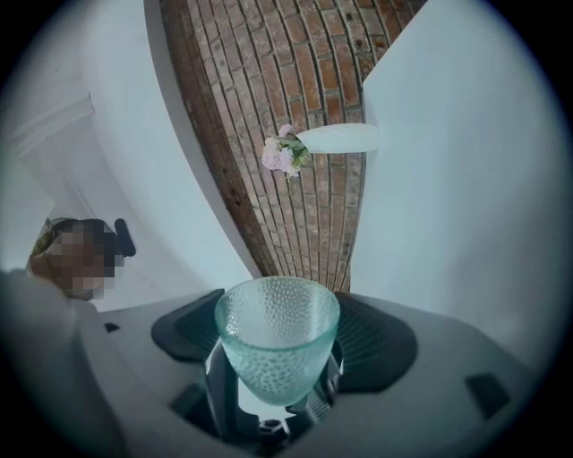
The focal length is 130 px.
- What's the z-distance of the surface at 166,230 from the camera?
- ~1.106 m
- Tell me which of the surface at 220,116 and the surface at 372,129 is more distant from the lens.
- the surface at 220,116
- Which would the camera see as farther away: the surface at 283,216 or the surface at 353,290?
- the surface at 283,216
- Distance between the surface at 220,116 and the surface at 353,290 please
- ~0.958 m
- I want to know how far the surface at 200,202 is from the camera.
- ~0.625 m
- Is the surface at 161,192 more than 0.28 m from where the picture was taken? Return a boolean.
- true
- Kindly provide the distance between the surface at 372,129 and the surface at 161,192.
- ~1.087 m
